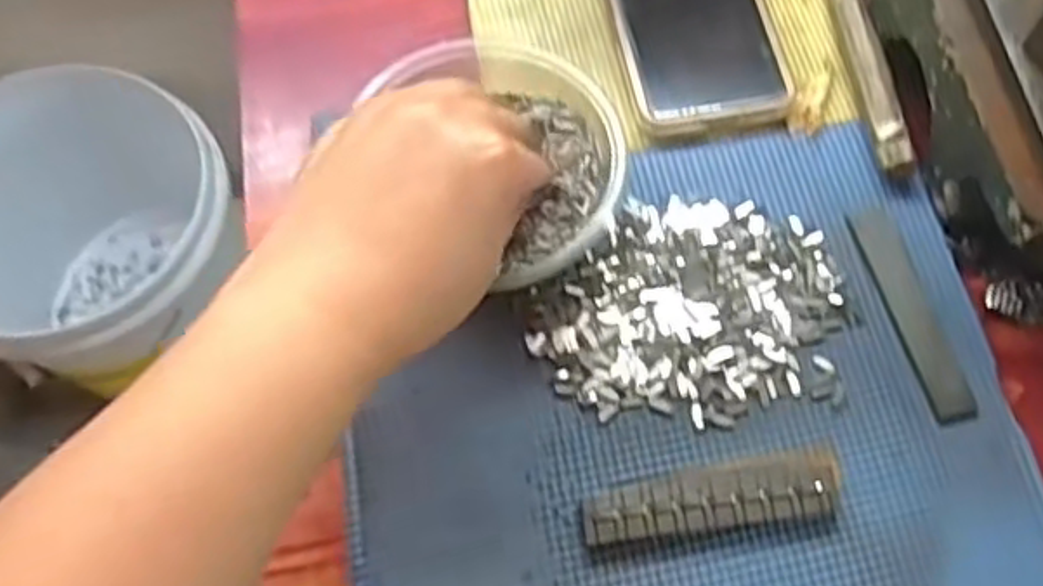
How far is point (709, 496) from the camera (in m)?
0.37
